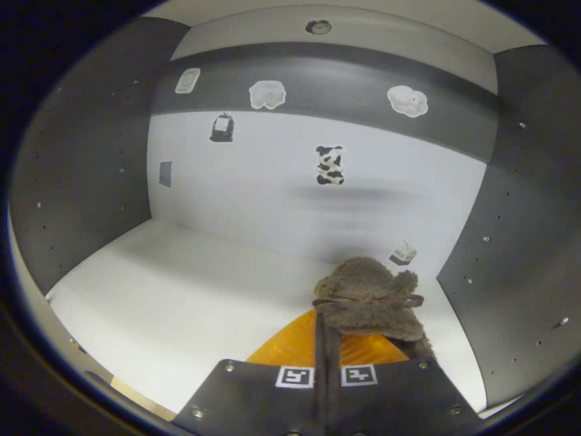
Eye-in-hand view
> Tell me the distance between the camera and point (470, 141).
The distance between the lens and point (470, 141) is 0.169 metres.
> Depth of point (165, 153) from the viewer?
Point (165, 153) sits 0.268 metres from the camera.
> Depth estimate for the cabinet at (219, 295), please.
In camera coordinates, the cabinet at (219, 295) has a depth of 0.201 metres.
> Say which is nearer to the lens: point (242, 243) or point (442, 97).
Of point (442, 97) and point (242, 243), the one nearer the lens is point (442, 97).
> If I'm looking through this camera, how far away is point (238, 208)?
Seen from the camera, point (238, 208) lies at a depth of 0.277 metres.
